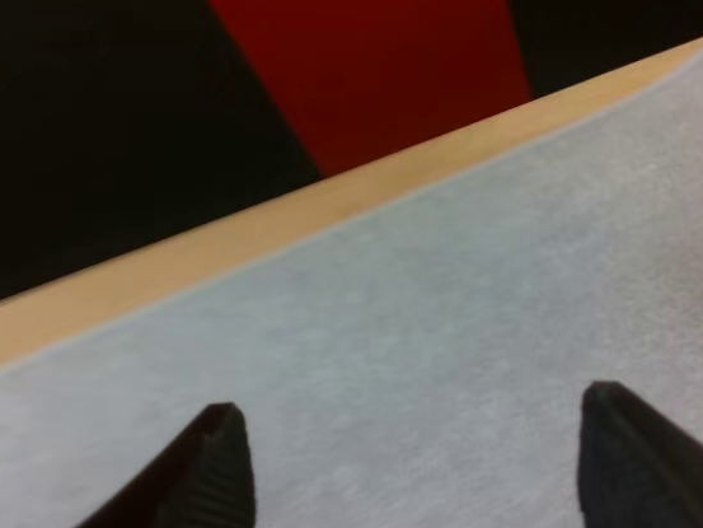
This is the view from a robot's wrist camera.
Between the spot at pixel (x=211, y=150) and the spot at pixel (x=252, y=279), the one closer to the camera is the spot at pixel (x=252, y=279).
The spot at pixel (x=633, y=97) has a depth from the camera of 54 cm.
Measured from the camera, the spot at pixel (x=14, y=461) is 37 cm away.
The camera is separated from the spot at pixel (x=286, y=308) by 42 cm.
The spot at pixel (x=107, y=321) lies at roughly 42 cm from the camera.
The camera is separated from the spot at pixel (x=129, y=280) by 44 cm.
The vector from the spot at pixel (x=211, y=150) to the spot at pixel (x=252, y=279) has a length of 41 cm.
